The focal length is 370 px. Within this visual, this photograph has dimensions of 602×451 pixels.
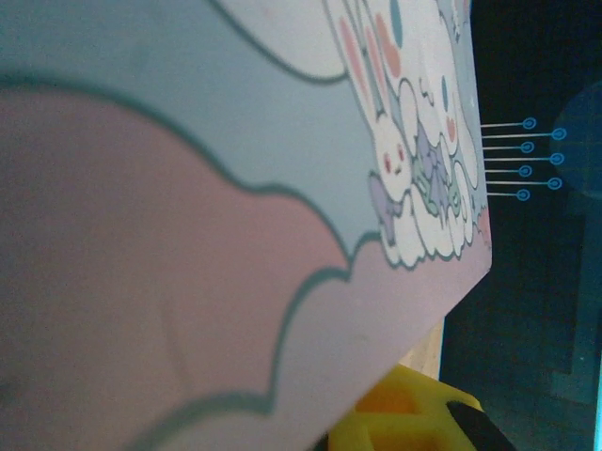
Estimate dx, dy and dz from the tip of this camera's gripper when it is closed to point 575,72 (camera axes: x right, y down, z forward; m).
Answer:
(0.400, -0.257, 0.436)

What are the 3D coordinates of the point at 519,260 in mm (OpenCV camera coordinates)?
(335, 55, 555)

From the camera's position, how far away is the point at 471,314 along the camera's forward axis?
58.8 cm

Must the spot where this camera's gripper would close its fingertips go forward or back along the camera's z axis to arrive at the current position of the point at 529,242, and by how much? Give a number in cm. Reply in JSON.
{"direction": "forward", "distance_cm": 45.8}

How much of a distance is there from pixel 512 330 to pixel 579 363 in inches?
3.52

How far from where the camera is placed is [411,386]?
6.7 centimetres

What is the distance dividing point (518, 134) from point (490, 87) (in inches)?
3.60

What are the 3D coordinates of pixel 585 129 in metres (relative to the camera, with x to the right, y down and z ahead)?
(0.408, -0.138, 0.520)

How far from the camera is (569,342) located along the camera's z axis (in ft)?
1.697

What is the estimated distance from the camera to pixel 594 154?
513mm

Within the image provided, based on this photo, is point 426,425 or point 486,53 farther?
point 486,53

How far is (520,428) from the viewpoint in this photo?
0.543 meters

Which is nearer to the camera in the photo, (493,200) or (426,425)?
(426,425)

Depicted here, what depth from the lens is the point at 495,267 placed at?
22.56 inches

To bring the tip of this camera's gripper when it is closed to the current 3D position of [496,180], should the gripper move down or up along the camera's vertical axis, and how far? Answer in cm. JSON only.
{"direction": "up", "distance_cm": 10.4}

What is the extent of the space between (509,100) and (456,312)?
1.151 feet

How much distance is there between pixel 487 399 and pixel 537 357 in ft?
0.336

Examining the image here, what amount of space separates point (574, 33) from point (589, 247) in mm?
314

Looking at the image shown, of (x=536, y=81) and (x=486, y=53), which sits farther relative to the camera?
(x=486, y=53)

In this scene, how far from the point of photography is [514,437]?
1.793 ft

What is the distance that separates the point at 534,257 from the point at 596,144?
0.180 meters

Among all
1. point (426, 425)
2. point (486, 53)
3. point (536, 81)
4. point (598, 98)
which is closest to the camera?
point (426, 425)

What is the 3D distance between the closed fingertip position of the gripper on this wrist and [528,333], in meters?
0.580

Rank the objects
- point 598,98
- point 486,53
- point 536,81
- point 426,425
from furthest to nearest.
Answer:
point 486,53
point 536,81
point 598,98
point 426,425

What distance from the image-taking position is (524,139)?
1.839ft

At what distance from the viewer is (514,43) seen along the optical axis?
0.574 metres

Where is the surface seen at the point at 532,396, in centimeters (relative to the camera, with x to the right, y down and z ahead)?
(34.4, 25.4, 53.7)
